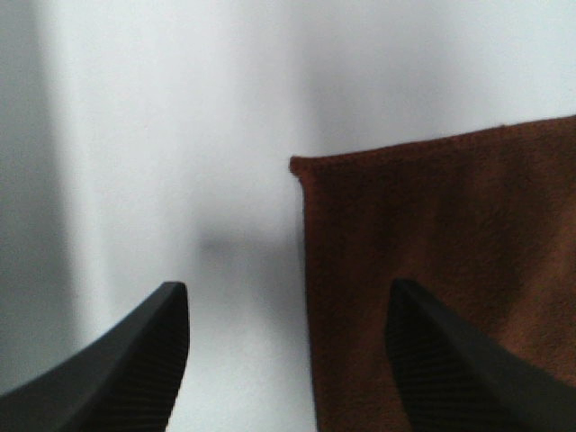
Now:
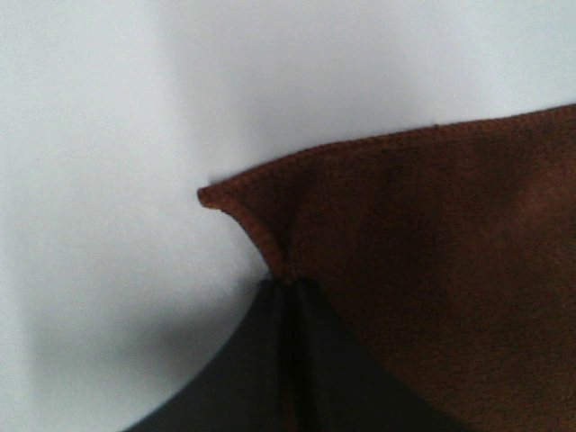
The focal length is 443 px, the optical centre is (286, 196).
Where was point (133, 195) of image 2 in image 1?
[240, 79]
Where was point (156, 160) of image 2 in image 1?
[261, 50]
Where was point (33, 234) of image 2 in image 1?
[156, 105]
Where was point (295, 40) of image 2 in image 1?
out of view
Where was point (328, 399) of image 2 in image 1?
on the gripper
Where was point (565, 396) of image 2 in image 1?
out of view
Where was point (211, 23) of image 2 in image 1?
out of view
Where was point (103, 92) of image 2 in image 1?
out of view
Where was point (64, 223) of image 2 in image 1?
[181, 98]
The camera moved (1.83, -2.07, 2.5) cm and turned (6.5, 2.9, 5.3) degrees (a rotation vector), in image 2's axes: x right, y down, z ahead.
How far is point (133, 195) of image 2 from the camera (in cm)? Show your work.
In image 1: (240, 79)
Lens distortion: small
With the camera's turn undone = (240, 79) rotated by (-6.5, -2.9, -5.3) degrees = (210, 136)
Parallax in x = 210 - 133 = 77 px
Pixels from centre = 210 - 286 = -76 px
Depth = (focal length × move right - pixels from centre × move ahead) / parallax = (443 × 1.83 - (-76) × 2.5) / 77 = (810.69 - (-190)) / 77 = 1000.69 / 77 = 13.0 cm
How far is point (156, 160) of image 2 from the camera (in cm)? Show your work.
In image 1: (261, 50)
Lens distortion: small
With the camera's turn undone = (261, 50) rotated by (-6.5, -2.9, -5.3) degrees = (229, 107)
Parallax in x = 229 - 156 = 73 px
Pixels from centre = 229 - 286 = -57 px
Depth = (focal length × move right - pixels from centre × move ahead) / parallax = (443 × 1.83 - (-57) × 2.5) / 73 = (810.69 - (-142.5)) / 73 = 953.19 / 73 = 13.1 cm
